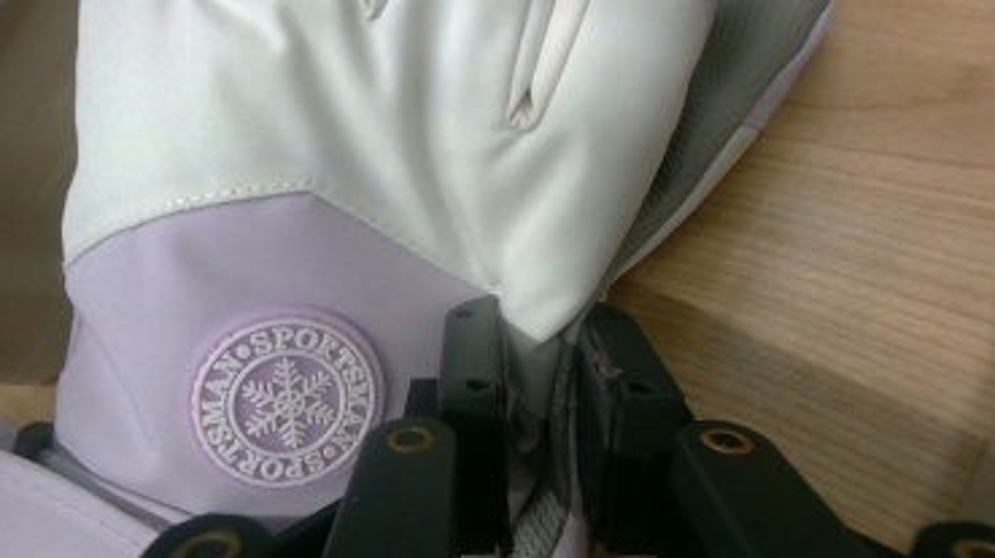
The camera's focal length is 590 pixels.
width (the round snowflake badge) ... 0.029 m.
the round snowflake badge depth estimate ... 0.094 m.
